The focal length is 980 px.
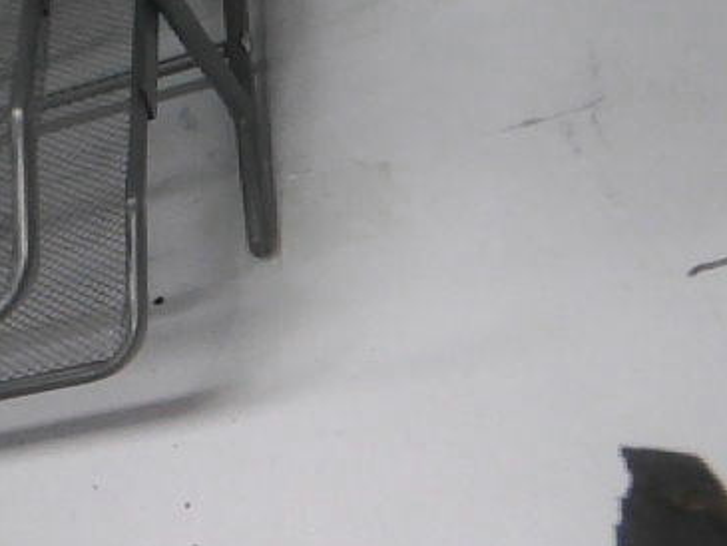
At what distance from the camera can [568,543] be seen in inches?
11.60

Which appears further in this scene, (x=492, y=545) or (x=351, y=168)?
(x=351, y=168)

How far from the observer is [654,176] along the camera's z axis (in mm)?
333

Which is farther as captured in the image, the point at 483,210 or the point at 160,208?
the point at 160,208

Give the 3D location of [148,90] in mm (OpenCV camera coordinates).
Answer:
(-73, -62, 329)

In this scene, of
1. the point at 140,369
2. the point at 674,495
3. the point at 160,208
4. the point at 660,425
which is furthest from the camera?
the point at 160,208

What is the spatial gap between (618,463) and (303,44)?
0.215 m

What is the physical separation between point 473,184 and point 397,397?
0.270ft

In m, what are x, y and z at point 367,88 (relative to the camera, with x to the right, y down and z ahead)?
(0.001, -0.073, 0.391)

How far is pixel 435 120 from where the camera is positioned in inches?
14.70

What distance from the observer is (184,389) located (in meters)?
0.362

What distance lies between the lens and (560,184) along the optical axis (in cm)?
34.4

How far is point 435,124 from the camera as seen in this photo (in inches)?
14.66

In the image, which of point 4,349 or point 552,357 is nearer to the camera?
point 552,357

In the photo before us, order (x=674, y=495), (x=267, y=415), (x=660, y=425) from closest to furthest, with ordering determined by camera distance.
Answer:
(x=674, y=495), (x=660, y=425), (x=267, y=415)

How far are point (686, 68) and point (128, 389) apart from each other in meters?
0.230

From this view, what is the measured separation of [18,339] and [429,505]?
0.177 m

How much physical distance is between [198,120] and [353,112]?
72 millimetres

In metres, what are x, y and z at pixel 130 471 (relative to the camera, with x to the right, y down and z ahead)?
(-0.086, 0.073, 0.355)

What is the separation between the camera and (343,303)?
1.160 ft

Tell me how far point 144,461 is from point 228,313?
2.47 inches

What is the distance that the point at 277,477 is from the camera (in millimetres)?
334

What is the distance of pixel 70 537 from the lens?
1.156ft
